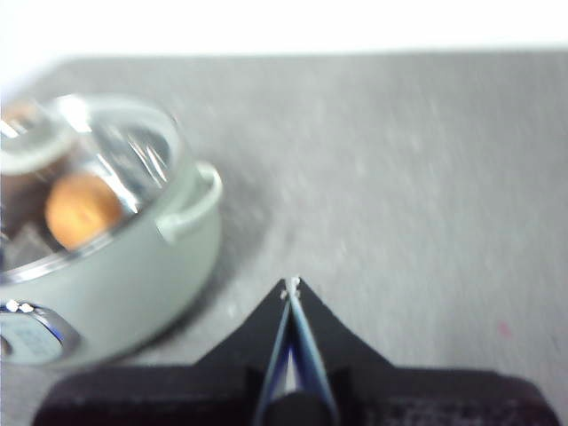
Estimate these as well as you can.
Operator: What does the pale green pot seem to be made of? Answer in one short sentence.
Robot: It seems to be made of metal with a smooth pale green coating.
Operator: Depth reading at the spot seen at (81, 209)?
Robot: 369 millimetres or so.
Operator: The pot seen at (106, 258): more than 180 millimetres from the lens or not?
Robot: Yes.
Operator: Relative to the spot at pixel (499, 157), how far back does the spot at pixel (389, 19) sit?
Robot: It's 216 millimetres deeper.
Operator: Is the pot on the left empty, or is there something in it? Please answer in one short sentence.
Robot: There is something in the pot.
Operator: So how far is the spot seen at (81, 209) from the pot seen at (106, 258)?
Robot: Around 104 millimetres.
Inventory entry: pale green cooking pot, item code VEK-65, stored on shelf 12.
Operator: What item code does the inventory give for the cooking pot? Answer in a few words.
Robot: Item code VEK-65
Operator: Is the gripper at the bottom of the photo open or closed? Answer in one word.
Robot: Closed
